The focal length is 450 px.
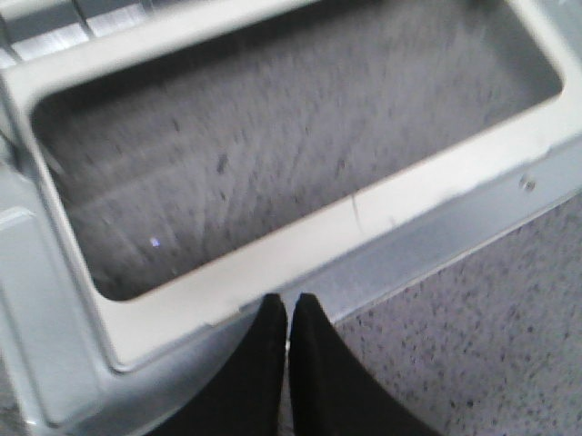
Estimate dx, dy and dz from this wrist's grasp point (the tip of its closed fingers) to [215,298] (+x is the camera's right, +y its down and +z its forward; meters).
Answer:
(-0.026, 0.001, 0.041)

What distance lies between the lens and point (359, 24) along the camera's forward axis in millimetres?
254

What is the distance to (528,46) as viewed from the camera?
22.4 centimetres

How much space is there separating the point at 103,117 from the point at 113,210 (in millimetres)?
48

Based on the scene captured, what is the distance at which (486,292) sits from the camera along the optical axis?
0.204 m

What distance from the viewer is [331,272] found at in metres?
0.166

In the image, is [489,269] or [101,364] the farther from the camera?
[489,269]

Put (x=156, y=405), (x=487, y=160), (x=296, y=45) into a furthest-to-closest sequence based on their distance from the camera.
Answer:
(x=296, y=45)
(x=487, y=160)
(x=156, y=405)

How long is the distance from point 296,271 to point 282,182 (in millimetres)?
61

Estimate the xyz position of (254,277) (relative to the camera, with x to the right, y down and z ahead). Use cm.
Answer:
(-1.4, 2.8, 16.2)

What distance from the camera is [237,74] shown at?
23.3 cm

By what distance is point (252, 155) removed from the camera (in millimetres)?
218

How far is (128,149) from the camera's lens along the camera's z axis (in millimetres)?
212

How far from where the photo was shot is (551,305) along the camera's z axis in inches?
8.10

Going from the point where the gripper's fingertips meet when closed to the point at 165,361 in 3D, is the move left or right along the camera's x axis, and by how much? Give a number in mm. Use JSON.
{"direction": "left", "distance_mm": 41}

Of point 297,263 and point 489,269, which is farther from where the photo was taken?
point 489,269

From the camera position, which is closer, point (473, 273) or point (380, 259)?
point (380, 259)

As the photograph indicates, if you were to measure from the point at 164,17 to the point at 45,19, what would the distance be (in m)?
0.045

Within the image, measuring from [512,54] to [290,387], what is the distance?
0.697 feet

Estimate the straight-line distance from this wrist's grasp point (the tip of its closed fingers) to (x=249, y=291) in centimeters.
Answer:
4.6

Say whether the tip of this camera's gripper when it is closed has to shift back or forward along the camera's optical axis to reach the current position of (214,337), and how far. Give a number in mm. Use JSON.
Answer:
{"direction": "forward", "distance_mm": 37}

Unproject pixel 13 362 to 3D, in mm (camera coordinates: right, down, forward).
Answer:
(-89, 52, 144)

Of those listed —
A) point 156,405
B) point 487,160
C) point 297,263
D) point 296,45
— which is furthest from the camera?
point 296,45

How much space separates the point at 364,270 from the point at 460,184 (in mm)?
57

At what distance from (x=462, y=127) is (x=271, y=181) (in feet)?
0.351

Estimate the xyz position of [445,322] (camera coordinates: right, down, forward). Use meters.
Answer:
(0.067, 0.053, 0.197)

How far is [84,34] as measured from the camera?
7.14 inches
